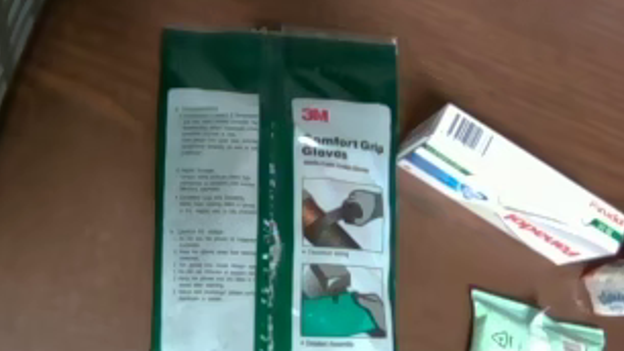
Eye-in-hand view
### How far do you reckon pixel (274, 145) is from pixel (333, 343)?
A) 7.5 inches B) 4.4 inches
B)

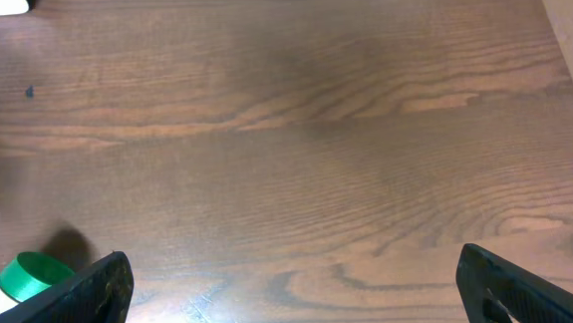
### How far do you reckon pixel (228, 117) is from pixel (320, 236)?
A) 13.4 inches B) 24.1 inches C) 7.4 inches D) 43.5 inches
C)

